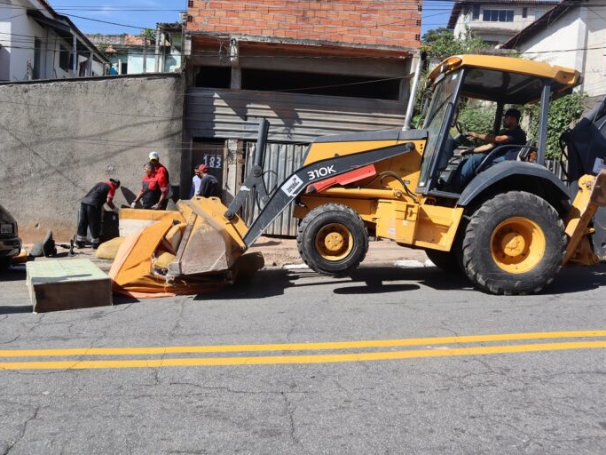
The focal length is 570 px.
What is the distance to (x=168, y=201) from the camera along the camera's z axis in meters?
13.1

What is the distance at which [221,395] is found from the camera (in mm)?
3960

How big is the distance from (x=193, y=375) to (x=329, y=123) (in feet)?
33.7

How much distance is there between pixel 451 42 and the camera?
24.2m

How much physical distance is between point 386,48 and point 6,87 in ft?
28.8

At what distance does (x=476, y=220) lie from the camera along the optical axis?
6.83 m

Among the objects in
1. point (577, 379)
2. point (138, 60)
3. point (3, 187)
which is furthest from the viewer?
point (138, 60)

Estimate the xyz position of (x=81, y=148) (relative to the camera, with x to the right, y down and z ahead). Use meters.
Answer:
(-5.09, -1.80, 13.05)

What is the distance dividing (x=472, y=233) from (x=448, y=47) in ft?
60.3

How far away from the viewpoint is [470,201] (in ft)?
23.0

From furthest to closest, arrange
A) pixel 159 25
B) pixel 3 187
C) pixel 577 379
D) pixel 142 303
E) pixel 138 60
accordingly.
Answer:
pixel 138 60 > pixel 159 25 > pixel 3 187 > pixel 142 303 > pixel 577 379

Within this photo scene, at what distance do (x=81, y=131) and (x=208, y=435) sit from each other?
11.2 metres

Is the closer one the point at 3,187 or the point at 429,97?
the point at 429,97

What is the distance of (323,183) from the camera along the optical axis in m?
7.47

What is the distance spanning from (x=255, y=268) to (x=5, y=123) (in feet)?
26.3

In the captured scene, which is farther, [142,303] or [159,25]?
[159,25]

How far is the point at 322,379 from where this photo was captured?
420 cm

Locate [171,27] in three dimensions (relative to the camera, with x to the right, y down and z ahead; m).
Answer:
(-3.66, -5.55, 15.92)

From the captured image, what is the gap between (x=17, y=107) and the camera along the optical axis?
12.9 meters

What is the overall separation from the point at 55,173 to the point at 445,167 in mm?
9440

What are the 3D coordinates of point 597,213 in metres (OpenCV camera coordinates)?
(3.68, -0.17, 7.26)

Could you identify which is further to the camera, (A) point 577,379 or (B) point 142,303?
(B) point 142,303

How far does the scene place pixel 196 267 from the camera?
22.5 feet
